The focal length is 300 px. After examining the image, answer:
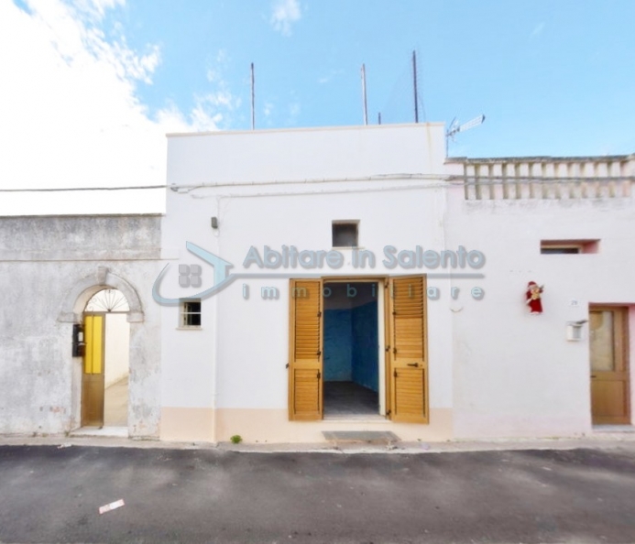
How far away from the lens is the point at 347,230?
5.68 meters

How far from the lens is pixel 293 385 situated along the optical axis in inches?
203

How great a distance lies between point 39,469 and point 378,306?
5.79 meters

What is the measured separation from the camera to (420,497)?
11.9 ft

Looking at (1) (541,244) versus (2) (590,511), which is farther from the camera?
(1) (541,244)

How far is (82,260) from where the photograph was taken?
5418 millimetres

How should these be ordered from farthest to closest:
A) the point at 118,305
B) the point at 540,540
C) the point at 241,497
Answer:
the point at 118,305 → the point at 241,497 → the point at 540,540

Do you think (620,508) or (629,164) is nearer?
(620,508)

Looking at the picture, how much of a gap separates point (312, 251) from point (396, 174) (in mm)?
2056

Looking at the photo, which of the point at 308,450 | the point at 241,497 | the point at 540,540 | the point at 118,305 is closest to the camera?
the point at 540,540

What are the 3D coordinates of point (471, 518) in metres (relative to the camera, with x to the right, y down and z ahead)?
(1.68, 2.70, 3.24)

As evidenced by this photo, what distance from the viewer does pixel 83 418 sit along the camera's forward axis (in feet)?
18.1

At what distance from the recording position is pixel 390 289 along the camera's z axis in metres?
5.37

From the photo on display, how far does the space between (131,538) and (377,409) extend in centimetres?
423

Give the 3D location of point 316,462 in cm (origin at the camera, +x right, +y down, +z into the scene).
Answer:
(-1, 285, 445)

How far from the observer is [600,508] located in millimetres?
3396

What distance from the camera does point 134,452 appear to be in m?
4.75

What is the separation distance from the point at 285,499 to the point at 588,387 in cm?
528

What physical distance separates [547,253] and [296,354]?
16.6ft

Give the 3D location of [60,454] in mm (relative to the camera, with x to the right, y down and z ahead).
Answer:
(-4070, 2890, 4680)

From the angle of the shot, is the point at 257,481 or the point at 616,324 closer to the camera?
the point at 257,481

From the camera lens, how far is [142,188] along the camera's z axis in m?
5.45

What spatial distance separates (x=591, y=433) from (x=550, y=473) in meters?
1.71
